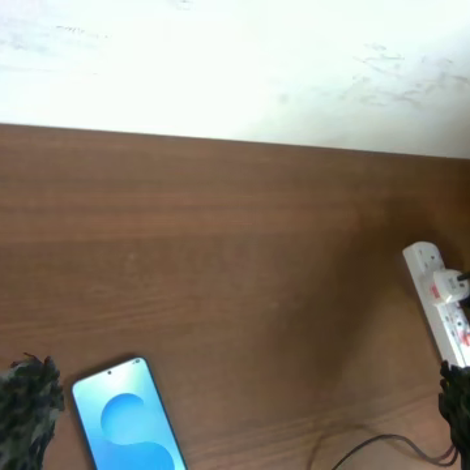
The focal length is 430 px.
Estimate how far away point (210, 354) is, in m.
0.472
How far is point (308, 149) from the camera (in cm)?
69.4
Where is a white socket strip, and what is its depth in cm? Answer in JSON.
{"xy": [454, 338], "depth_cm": 62.3}
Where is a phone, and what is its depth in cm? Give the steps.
Location: (132, 443)
Edge pixels: (86, 440), (164, 411)
Span in pixels = sqrt((164 - 86)^2 + (440 - 411)^2) = 83 px
True span: about 7.3 cm
Depth = focal length * true span / span in pixels = 430 * 7.3 / 83 = 37.8 cm
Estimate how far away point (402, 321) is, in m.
0.625
